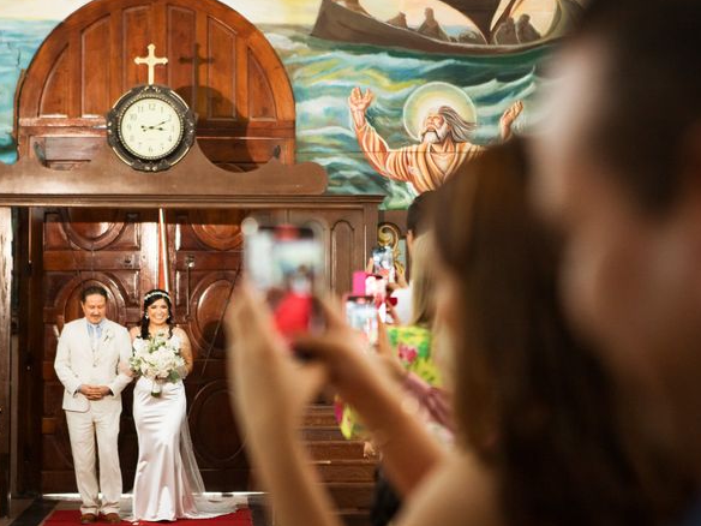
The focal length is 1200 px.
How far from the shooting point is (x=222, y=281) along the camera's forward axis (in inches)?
500

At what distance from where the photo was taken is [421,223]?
13.8 ft

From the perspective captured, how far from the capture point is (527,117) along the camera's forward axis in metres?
12.9

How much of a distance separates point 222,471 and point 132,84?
4.18 metres

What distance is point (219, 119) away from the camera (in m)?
12.7

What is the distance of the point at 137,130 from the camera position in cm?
1168

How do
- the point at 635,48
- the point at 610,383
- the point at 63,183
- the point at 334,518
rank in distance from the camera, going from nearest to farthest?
the point at 635,48 < the point at 610,383 < the point at 334,518 < the point at 63,183

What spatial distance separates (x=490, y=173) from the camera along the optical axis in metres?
1.28

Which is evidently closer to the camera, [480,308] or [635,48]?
[635,48]

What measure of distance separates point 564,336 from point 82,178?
10.8 meters

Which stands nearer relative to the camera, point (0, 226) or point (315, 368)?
point (315, 368)

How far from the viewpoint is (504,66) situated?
13.1 metres

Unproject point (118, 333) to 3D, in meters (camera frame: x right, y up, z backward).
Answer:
(-2.19, -0.66, -11.28)

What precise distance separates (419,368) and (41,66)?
979 cm

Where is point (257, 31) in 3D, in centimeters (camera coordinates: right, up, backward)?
(-99, 246, -1271)

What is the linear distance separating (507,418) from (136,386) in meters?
10.4

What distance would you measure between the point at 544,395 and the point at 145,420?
1043 centimetres

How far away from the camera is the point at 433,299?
3.29 meters

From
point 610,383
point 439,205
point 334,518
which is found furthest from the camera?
point 439,205

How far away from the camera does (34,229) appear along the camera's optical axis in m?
12.4

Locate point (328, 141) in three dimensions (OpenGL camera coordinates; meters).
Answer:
(-0.24, 1.30, -12.78)

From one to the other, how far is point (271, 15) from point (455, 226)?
11.8 m

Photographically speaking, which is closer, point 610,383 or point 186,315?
point 610,383
